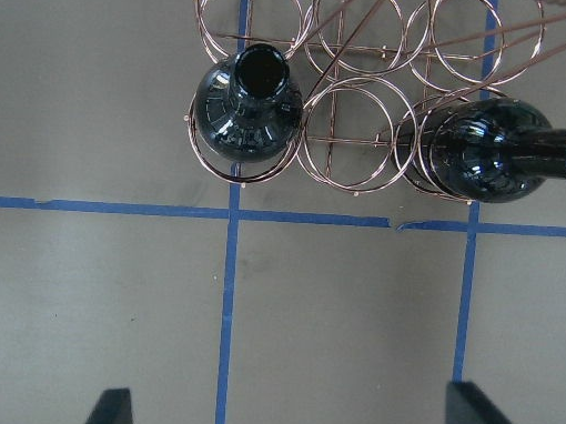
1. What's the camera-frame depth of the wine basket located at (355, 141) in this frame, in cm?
49.2 centimetres
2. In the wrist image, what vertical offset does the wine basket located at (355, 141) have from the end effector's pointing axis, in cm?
8.9 centimetres up
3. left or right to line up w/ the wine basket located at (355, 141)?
right
